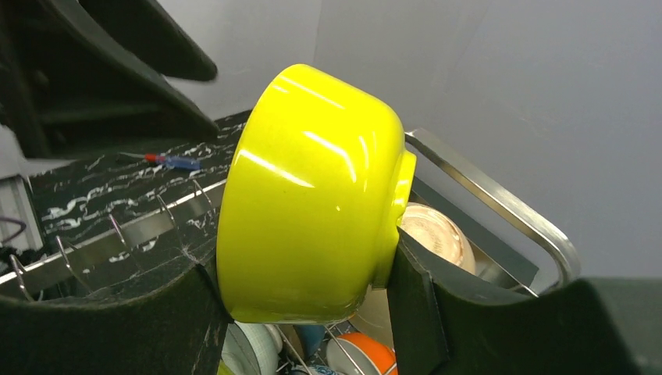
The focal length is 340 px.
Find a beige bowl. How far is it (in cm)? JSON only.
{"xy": [426, 224], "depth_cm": 24.8}
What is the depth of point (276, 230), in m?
0.098
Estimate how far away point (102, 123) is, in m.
0.164
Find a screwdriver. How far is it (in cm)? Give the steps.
Location: (185, 163)
Opposite edges: (125, 156), (200, 165)
Size in pixels = sqrt((200 - 125)**2 + (165 - 156)**2) = 76 px
Real size ~ 17.0 cm
Depth = focal length * real size / size in pixels = 340 * 17.0 / 76 = 76.1 cm
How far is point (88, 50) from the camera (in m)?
0.137
